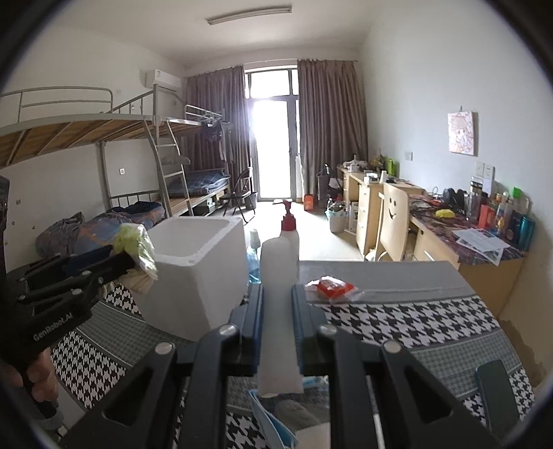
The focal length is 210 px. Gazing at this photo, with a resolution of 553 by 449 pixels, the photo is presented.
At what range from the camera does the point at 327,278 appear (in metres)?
0.44

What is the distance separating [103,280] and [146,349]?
0.855 ft

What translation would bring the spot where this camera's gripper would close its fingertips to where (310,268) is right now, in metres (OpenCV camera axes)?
(0.081, 0.044, 0.387)

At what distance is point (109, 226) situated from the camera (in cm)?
110.9

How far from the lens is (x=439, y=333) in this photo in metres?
0.27

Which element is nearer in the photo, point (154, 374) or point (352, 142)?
point (154, 374)

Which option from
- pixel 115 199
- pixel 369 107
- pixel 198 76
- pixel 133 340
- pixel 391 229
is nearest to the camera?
pixel 133 340

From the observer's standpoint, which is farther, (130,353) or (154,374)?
(130,353)

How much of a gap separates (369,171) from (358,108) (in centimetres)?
153.3

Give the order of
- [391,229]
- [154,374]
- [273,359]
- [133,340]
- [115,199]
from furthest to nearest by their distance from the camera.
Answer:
[115,199], [391,229], [133,340], [273,359], [154,374]

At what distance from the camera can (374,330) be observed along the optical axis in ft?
1.03

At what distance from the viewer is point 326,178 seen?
3.13 meters

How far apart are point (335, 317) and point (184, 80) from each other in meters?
4.54

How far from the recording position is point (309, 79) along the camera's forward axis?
115.65 inches

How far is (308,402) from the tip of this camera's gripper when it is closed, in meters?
0.20

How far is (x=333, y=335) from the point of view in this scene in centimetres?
7.0

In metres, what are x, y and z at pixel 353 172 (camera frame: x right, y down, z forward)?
(0.979, -0.814, 2.501)

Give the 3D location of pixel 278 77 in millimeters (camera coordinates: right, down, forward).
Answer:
(18, -2943, 3135)

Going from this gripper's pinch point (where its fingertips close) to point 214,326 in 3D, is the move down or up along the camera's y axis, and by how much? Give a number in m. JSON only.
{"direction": "down", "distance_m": 0.096}

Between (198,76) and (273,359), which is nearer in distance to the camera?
(273,359)

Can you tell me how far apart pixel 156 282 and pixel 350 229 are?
252.4 cm

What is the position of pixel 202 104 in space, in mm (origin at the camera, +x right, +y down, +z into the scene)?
(-1433, -2508, 3295)

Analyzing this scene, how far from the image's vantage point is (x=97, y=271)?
0.354 ft

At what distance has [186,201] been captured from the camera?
223.6cm

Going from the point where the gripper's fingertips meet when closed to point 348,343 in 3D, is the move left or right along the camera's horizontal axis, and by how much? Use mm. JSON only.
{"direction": "right", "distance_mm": 24}

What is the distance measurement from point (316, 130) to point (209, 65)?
249.3 cm

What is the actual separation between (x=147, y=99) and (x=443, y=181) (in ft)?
12.60
